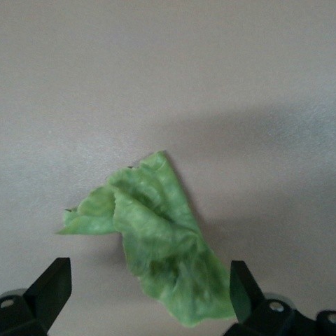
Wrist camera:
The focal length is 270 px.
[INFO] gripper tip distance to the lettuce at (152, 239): 20 mm
